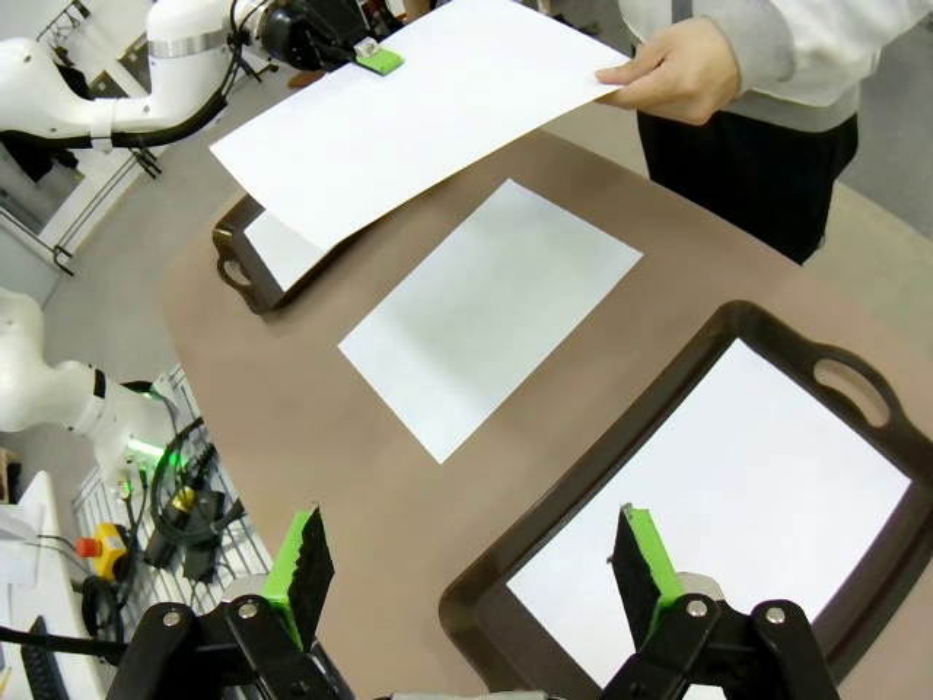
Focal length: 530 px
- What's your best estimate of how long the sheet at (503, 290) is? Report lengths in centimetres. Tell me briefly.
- It measures roughly 29.1 cm.
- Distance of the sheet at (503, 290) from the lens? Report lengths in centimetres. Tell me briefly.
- It's roughly 56.0 cm from the lens.
